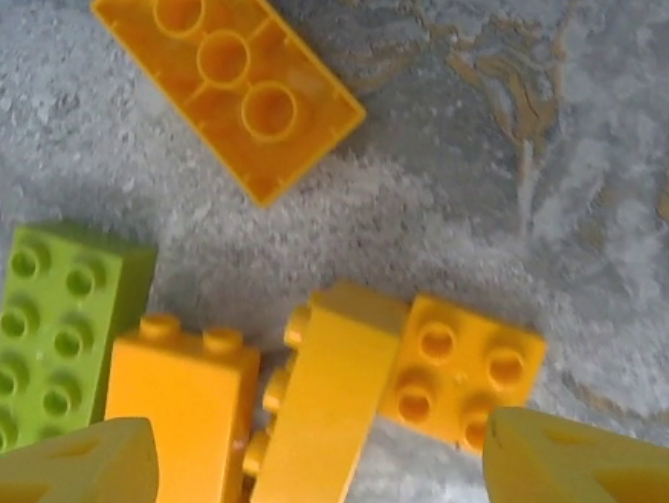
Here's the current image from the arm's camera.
depth reading for the spot at pixel column 32, row 237 (mm) ... 149
the spot at pixel column 107, row 89 distance to camera (mm) ... 160
the spot at pixel column 513, row 246 / the spot at pixel column 101, row 52 distance (mm) ... 121
